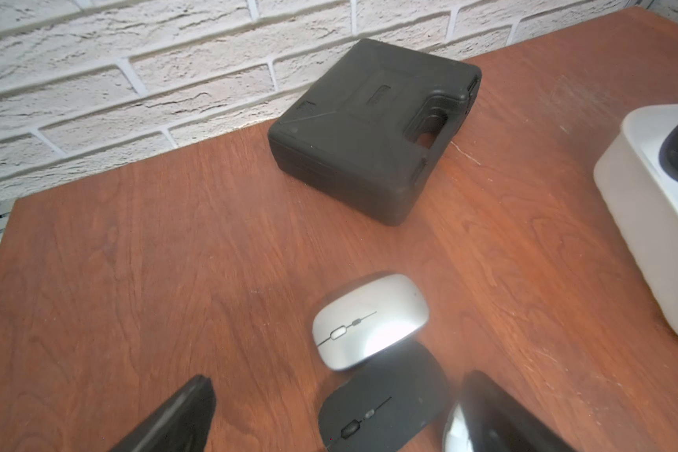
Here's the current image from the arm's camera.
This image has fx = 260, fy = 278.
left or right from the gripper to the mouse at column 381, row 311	right
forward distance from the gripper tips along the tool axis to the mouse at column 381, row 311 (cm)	12.2
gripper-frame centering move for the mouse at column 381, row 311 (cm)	3.7 to the right; 8.3 down
